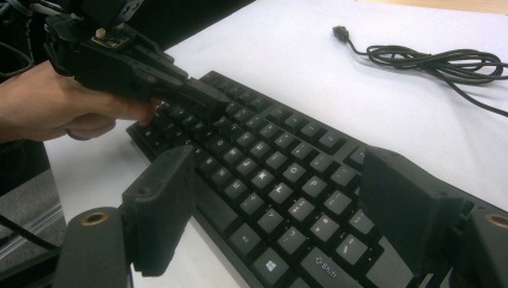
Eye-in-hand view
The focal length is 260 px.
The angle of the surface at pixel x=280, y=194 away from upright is 88°.
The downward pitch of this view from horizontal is 44°.
